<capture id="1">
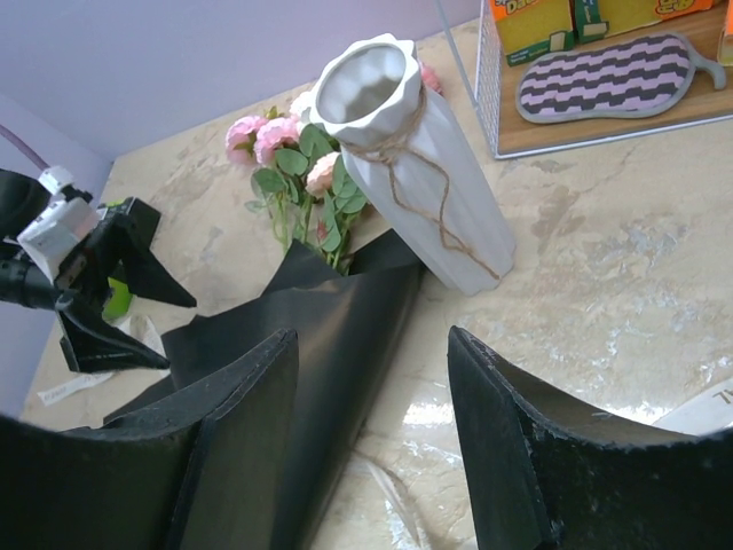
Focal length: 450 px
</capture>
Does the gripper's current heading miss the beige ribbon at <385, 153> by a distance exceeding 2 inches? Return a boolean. false
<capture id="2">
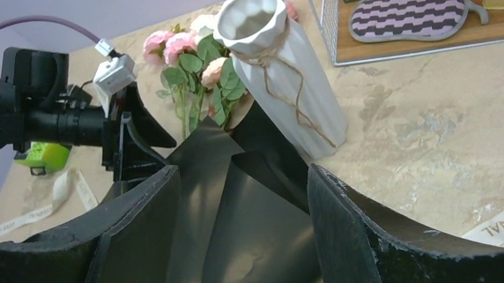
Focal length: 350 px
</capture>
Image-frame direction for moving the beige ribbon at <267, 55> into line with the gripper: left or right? left
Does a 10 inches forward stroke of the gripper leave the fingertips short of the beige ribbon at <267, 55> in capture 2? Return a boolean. false
